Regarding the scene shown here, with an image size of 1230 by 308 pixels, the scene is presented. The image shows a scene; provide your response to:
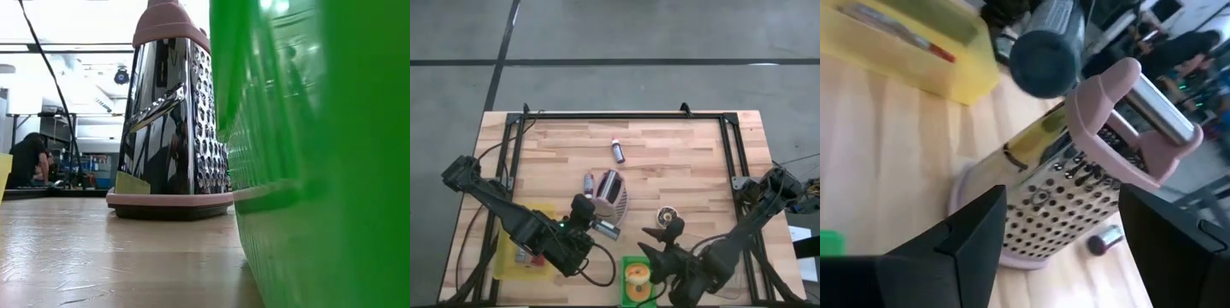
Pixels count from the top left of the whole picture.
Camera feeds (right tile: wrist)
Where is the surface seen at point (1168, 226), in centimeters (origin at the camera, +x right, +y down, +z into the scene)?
(3.8, 1.9, 7.0)

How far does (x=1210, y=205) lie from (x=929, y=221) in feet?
10.773

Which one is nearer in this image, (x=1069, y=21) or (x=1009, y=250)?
(x=1069, y=21)

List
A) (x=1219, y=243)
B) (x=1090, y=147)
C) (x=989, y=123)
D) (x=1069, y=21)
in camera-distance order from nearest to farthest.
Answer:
(x=1219, y=243) < (x=1069, y=21) < (x=1090, y=147) < (x=989, y=123)

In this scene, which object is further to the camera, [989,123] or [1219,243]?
[989,123]

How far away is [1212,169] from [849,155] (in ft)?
14.738

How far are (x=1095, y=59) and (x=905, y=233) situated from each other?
3887 mm

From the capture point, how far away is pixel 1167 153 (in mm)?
257

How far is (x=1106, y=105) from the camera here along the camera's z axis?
21.1 cm

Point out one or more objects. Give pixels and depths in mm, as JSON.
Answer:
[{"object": "grater", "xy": [1057, 201], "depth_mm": 263}]

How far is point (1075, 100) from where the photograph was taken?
23.1 centimetres

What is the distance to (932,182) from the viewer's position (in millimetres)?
346

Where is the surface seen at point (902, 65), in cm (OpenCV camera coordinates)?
(-16.2, -11.8, 37.9)

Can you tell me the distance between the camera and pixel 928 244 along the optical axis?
0.214 feet

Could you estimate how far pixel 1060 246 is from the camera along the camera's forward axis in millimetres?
326

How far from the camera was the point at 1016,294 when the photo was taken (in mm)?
332

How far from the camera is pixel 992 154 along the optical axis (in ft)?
1.090

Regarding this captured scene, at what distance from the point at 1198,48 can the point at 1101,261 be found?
2.961m
